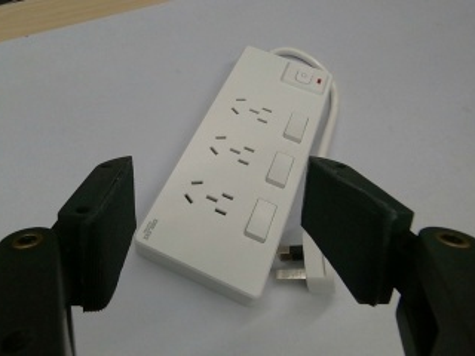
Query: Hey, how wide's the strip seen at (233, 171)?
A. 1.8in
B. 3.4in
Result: B
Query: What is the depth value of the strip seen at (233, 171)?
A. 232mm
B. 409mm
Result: A
